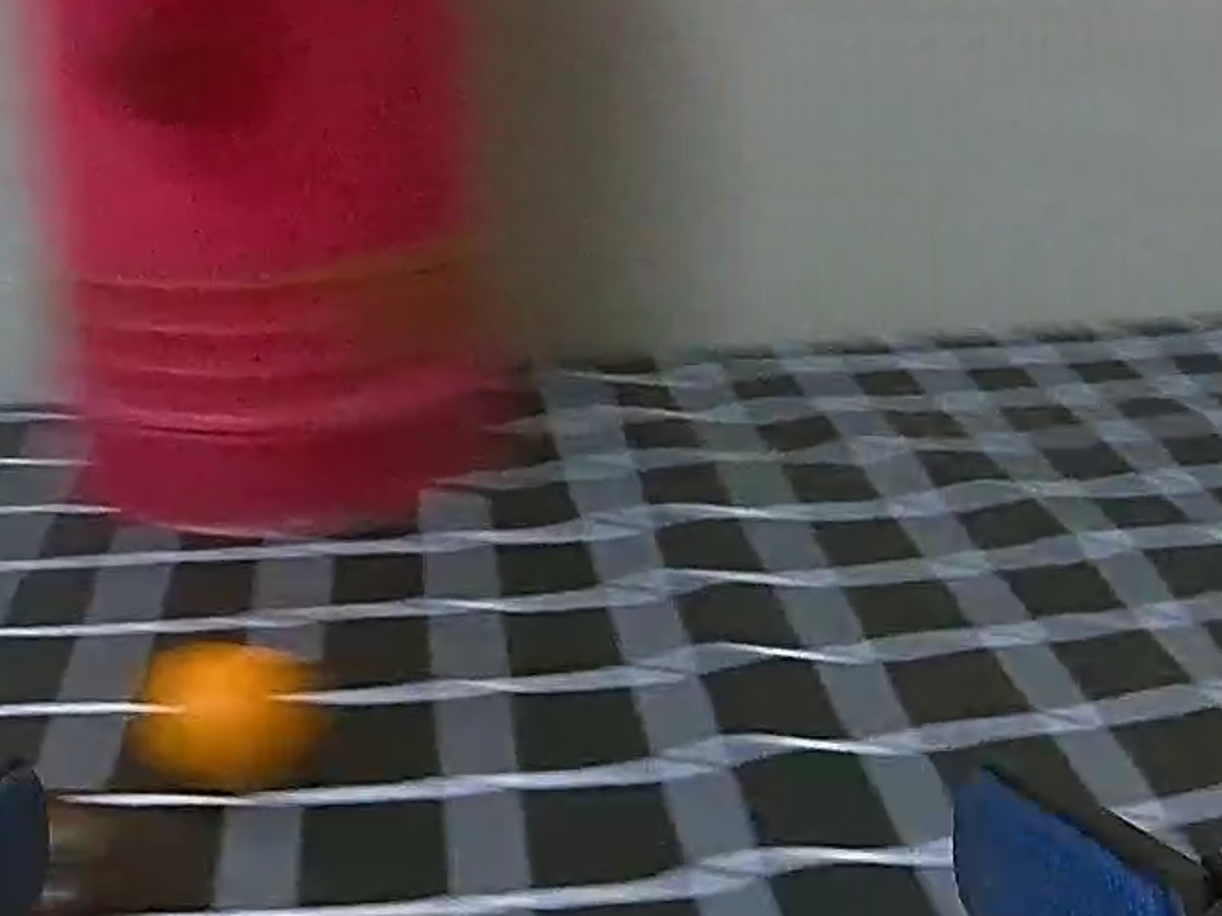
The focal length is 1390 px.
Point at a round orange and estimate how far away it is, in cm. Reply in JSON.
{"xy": [232, 722], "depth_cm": 28.3}
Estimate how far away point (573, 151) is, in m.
0.527
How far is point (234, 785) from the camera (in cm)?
28.8
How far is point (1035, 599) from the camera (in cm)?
35.6
